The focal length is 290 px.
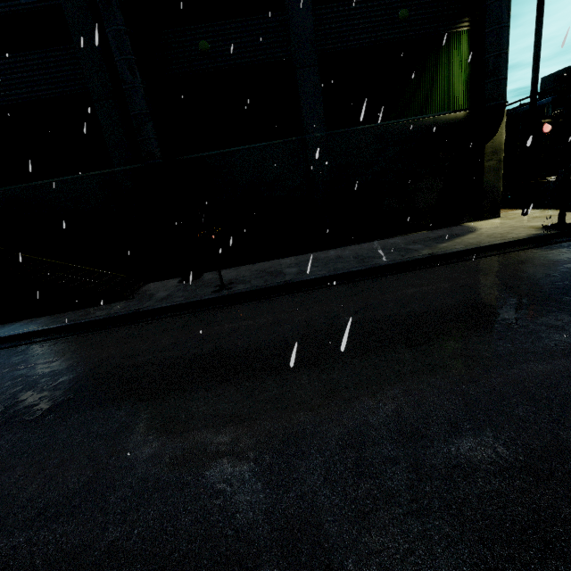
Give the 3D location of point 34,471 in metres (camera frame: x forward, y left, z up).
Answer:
(3.94, 3.46, -2.57)

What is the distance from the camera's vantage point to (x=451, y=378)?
14.0 ft

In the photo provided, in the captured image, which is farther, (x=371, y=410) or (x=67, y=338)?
(x=67, y=338)

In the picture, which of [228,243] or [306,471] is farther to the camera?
[228,243]

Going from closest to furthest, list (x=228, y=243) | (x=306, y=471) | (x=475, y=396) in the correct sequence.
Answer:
(x=306, y=471) < (x=475, y=396) < (x=228, y=243)

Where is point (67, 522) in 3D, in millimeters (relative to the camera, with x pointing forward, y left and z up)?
(3158, 2413, -2620)

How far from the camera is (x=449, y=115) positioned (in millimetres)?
12547

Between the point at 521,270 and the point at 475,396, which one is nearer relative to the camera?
the point at 475,396

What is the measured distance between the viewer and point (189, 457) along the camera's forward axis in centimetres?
372

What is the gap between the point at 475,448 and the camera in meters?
3.17

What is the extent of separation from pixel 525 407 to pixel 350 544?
108 inches

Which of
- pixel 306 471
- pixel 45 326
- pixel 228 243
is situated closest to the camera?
pixel 306 471

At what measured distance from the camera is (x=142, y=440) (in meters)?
4.15

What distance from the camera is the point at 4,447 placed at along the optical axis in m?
4.52

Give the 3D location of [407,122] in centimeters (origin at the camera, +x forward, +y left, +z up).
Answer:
(1248, -533, 712)

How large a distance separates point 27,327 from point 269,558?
1125 cm

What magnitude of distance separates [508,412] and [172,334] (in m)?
7.17

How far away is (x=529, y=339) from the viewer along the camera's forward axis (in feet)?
15.9

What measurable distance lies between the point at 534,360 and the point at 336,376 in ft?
9.80

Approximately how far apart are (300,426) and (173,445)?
70.0 inches

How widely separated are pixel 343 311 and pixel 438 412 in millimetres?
3671

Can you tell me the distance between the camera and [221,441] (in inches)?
153

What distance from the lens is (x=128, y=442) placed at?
13.7 ft
